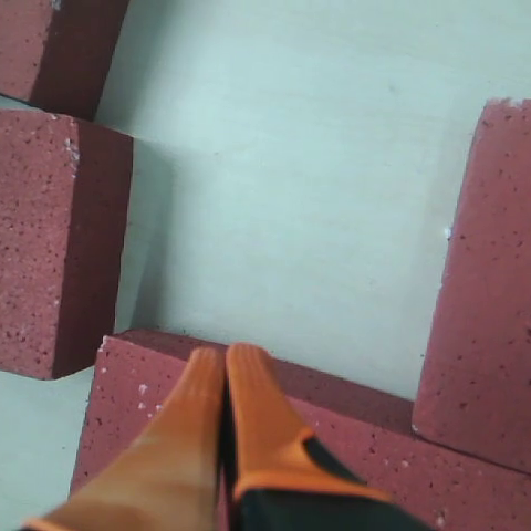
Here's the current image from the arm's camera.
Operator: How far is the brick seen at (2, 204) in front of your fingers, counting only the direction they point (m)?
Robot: 0.140 meters.
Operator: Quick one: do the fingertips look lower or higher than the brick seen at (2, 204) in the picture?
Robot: Lower.
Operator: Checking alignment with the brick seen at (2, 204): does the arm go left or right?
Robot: Left.
